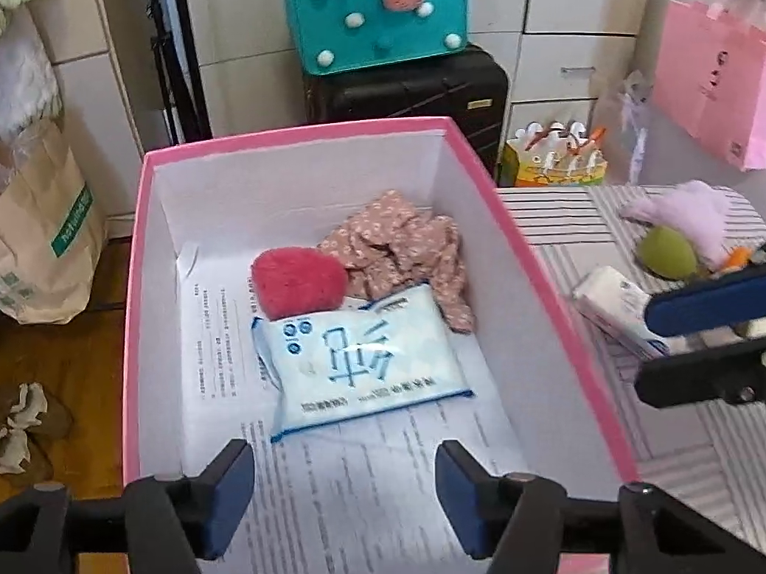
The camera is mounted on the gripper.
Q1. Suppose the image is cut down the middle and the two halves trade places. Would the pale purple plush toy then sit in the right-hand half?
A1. No

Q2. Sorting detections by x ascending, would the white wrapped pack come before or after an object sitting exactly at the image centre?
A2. After

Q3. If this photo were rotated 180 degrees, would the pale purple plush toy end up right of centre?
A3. No

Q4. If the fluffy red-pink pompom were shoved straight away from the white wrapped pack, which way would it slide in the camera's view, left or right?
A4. Left

